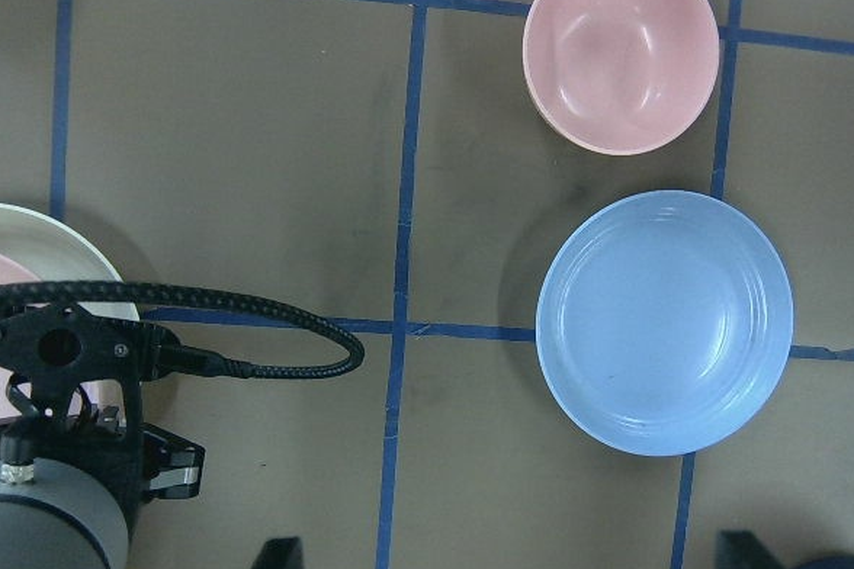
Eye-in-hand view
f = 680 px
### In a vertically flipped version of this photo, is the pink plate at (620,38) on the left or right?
right

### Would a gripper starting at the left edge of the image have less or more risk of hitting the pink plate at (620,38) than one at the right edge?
less

